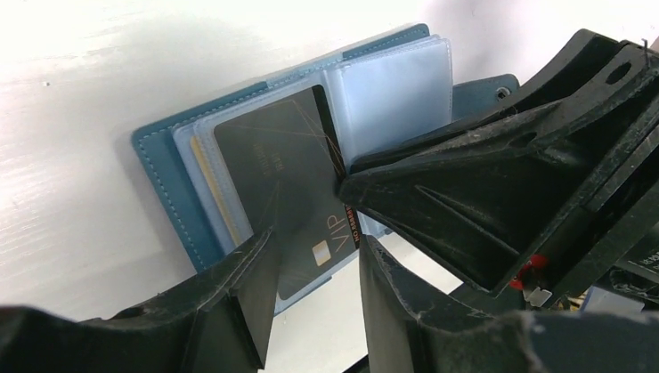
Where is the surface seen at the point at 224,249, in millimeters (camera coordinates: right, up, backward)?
(-45, -27, -164)

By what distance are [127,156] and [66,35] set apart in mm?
43

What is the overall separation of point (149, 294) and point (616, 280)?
19.7cm

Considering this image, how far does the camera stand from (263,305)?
117 millimetres

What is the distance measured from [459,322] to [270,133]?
0.383ft

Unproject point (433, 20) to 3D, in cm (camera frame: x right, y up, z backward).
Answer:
(5.7, 9.2, -21.5)

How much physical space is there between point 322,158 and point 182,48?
0.239 feet

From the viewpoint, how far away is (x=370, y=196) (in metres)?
0.175

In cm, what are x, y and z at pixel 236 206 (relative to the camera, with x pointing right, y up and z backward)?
(-3.9, -0.9, -16.1)

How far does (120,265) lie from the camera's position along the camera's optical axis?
0.487 feet

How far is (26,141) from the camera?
125 mm

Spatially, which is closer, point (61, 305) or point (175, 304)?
point (175, 304)

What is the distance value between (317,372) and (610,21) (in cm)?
36.4

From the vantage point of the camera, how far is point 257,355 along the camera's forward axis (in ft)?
0.356

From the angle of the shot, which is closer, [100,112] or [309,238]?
[100,112]

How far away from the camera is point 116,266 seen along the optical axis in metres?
0.148

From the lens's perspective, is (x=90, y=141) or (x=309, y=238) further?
(x=309, y=238)

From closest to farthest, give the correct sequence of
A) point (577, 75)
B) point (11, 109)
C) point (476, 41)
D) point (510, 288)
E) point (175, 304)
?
point (175, 304) → point (11, 109) → point (577, 75) → point (476, 41) → point (510, 288)

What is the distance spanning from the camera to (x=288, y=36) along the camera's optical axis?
0.169 metres

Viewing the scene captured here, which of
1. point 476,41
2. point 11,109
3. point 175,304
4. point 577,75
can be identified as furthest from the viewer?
point 476,41

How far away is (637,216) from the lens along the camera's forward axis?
128 millimetres

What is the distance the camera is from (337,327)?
0.728 feet
